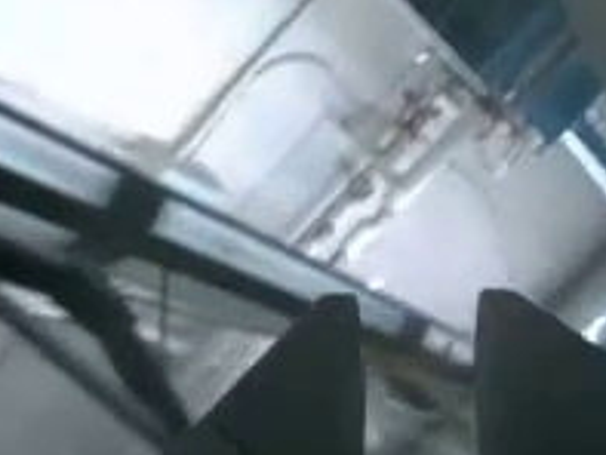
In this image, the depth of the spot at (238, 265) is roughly 85 in.
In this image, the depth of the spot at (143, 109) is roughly 101 in.
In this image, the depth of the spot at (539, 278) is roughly 174 in.
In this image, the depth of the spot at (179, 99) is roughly 103 in.
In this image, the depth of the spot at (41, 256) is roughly 42 in.
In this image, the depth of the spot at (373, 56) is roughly 117 in.
